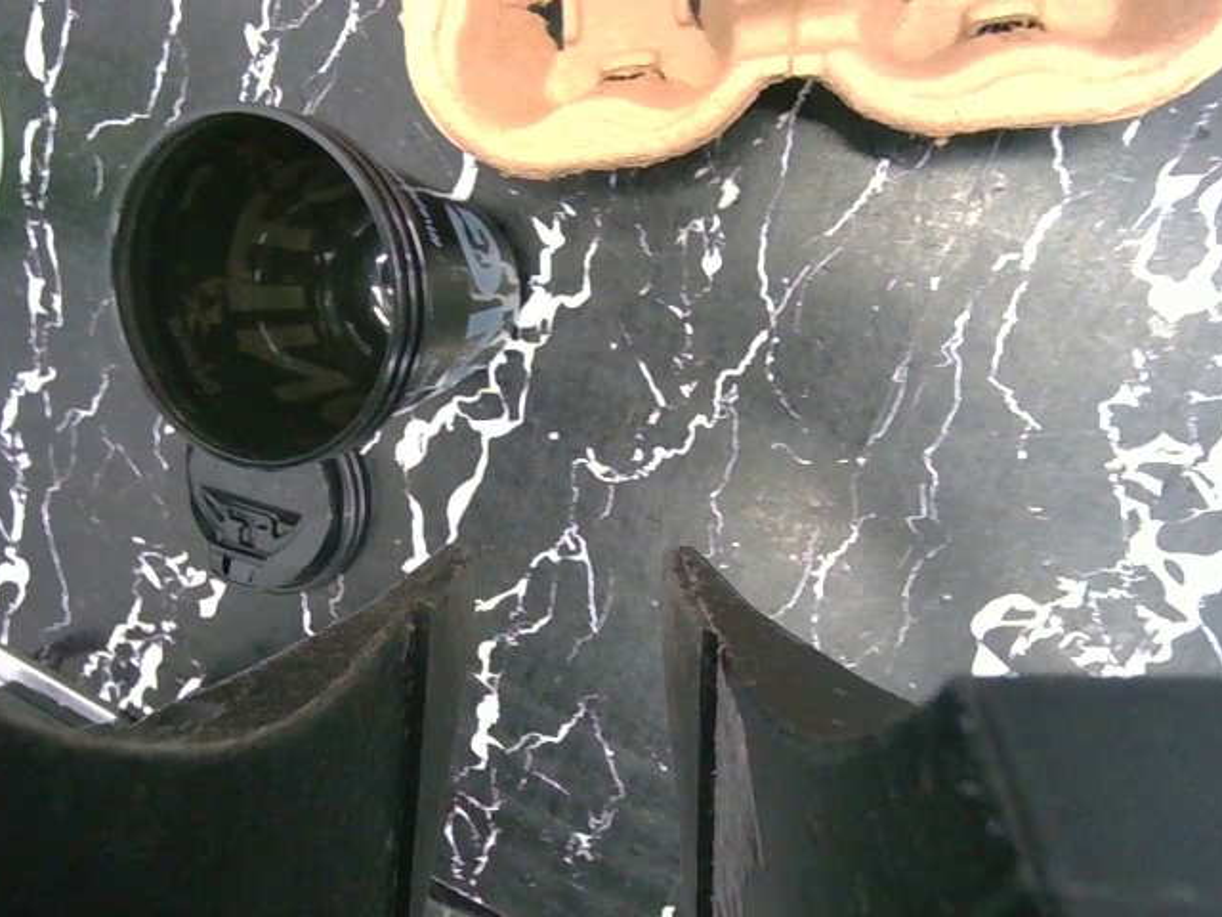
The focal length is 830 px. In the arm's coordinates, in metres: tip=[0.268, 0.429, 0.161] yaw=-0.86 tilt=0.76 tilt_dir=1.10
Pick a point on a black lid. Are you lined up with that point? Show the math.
Black lid: pixel (279, 520)
Where the gripper would land if lowered vertically: (717, 446)
Gap right in the image ≈ -0.173 m
Gap up in the image ≈ -0.035 m
Image right, in the arm's axes = (cos(yaw), sin(yaw)) = (cos(-0.86), sin(-0.86)) = (0.652, -0.758)
Image up, in the arm's axes = (-sin(yaw), cos(yaw)) = (0.758, 0.652)
Move = gap right × image right + gap up × image up = -0.173 × (0.652, -0.758) + (-0.035) × (0.758, 0.652) = (-0.139, 0.108) m
Goal = tip + move = (0.268, 0.429) + (-0.139, 0.108) = (0.129, 0.537) m
Distance to move = √((-0.139)² + 0.108²) = 0.176 m
Lined up (within 0.02 m)? 0.176 ≥ 0.02, so no
